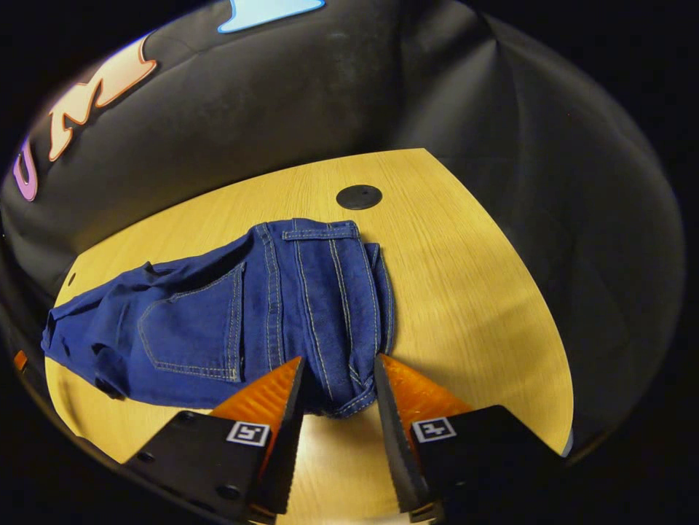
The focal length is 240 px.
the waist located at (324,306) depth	0.15 m
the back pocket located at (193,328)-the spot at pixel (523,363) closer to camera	the spot at pixel (523,363)
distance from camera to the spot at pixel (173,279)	0.17 m
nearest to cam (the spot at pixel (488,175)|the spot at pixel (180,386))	the spot at pixel (180,386)
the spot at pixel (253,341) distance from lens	0.15 m
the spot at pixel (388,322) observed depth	0.16 m
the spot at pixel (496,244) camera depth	0.21 m
